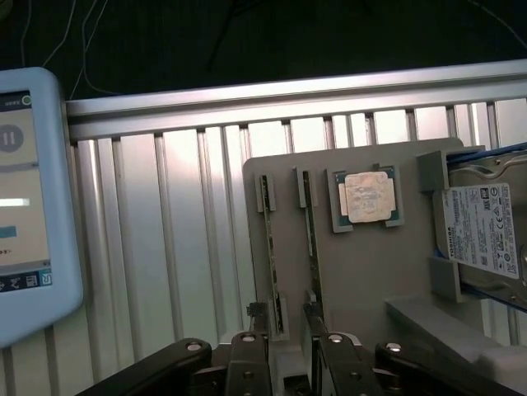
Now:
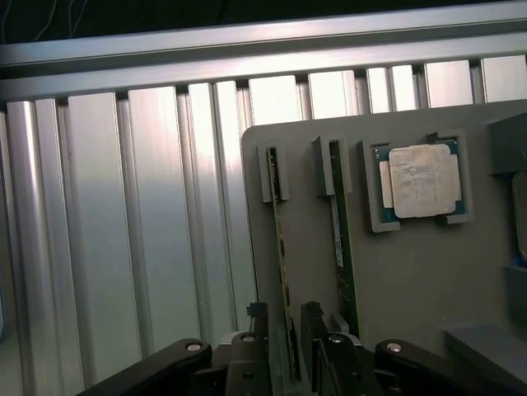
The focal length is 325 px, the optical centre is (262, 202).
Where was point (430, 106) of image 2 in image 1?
[377, 141]
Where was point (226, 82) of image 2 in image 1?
[232, 126]
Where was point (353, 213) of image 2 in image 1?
[321, 219]
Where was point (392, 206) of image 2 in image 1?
[347, 214]
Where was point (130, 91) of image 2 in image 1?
[164, 133]
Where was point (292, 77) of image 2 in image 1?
[279, 121]
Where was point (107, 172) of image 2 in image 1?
[148, 190]
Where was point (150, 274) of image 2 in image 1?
[178, 262]
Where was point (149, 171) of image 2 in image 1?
[177, 189]
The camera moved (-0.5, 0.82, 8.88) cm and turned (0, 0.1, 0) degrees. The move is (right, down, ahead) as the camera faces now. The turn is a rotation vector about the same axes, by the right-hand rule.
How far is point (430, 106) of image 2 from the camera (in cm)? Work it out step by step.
Same point in image 1: (377, 141)
Lens distortion: small
Corrected for the turn = (377, 141) rotated by (0, -0.1, 0) degrees = (376, 141)
Disparity in x = 376 - 430 = -54 px
Pixels from centre = 376 - 262 = 114 px
Depth = (focal length × move right - pixels from centre × move ahead) / disparity = (325 × (-0.5) - 114 × 8.88) / (-54) = (-162.5 - 1012.32) / (-54) = -1174.82 / (-54) = 21.8 cm
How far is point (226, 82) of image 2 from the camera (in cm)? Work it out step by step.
Same point in image 1: (232, 126)
Lens distortion: small
Corrected for the turn = (232, 126) rotated by (0, -0.1, 0) degrees = (231, 126)
Disparity in y = 126 - 82 = 44 px
Pixels from centre = 126 - 202 = -76 px
Depth = (focal length × move down - pixels from centre × move ahead) / disparity = (325 × 0.82 - (-76) × 8.88) / 44 = (266.5 - (-674.88)) / 44 = 941.38 / 44 = 21.4 cm
